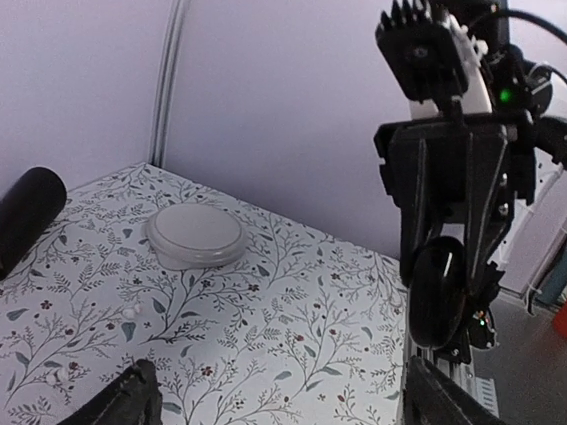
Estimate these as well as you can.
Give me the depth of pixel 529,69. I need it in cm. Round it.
23

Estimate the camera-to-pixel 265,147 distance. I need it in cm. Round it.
78

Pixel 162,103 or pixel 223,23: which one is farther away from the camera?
pixel 162,103

